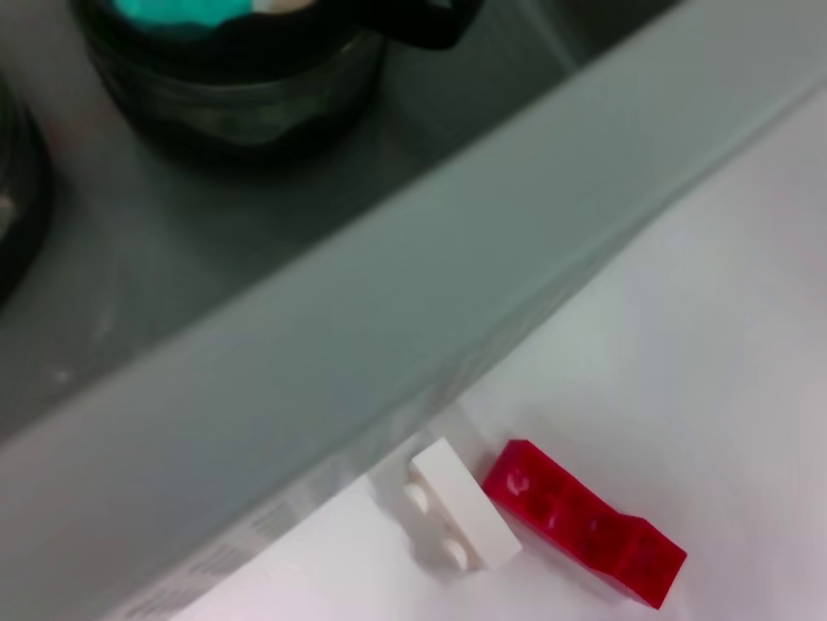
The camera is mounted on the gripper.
If the white block at (443,488) were nudged slightly rightward in the image, would it get farther sideways from the red block at (618,546)?

No.

If the aim is to nudge the red block at (618,546) so it ends up further from the white block at (443,488), should the gripper contact the red block at (618,546) on its right or left side from the camera's perspective?

Left.

